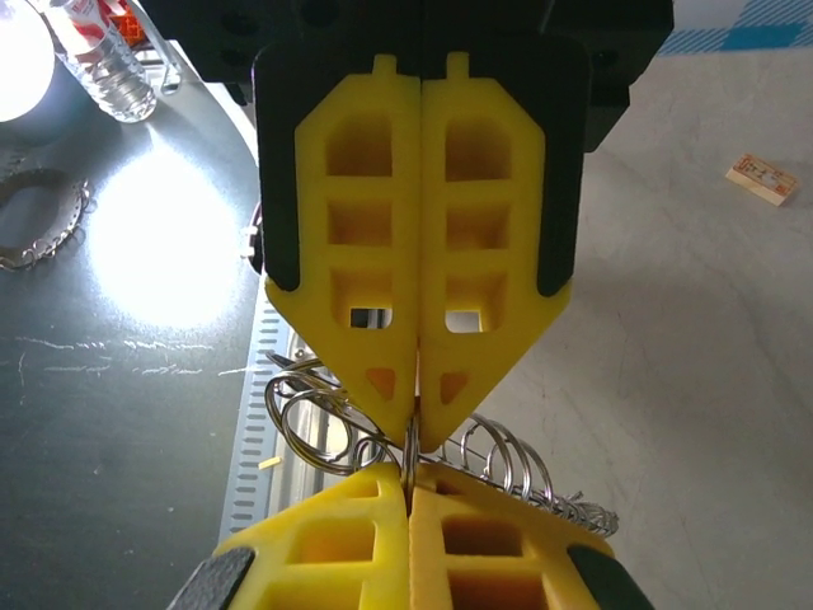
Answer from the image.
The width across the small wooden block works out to 0.04 m.
